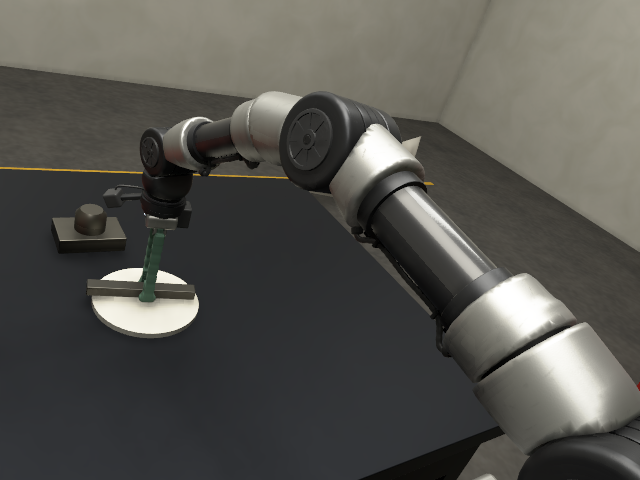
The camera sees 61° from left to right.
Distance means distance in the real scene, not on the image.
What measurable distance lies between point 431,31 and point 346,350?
5.100 m

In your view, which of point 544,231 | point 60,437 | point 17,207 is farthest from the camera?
point 544,231

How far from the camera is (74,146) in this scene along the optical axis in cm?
304.2

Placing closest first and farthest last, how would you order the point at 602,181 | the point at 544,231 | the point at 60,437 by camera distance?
1. the point at 60,437
2. the point at 544,231
3. the point at 602,181

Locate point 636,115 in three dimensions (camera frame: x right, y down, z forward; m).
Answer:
(2.632, -1.035, 4.499)

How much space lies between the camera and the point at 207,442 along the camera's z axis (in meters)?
0.752

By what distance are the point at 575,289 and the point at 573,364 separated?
3444 mm

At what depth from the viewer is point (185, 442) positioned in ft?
2.431

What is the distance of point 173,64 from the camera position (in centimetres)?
429.7

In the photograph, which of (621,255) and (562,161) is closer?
(621,255)

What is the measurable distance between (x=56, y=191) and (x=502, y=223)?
352.5 centimetres

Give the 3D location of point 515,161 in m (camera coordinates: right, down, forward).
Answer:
(1.966, -0.789, 5.441)

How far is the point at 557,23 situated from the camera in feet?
16.494

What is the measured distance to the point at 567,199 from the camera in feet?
16.445

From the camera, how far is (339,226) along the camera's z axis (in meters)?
1.442

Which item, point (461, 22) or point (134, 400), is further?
point (461, 22)

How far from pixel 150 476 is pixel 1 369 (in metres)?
0.265

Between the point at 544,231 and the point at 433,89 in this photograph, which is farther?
the point at 433,89

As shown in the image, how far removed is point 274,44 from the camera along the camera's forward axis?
4643mm

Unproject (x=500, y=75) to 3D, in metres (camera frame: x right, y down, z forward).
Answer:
(1.850, -1.686, 5.545)

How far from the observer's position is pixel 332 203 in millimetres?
3460

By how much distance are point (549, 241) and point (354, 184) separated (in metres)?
3.959

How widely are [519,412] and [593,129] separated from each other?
5079 mm
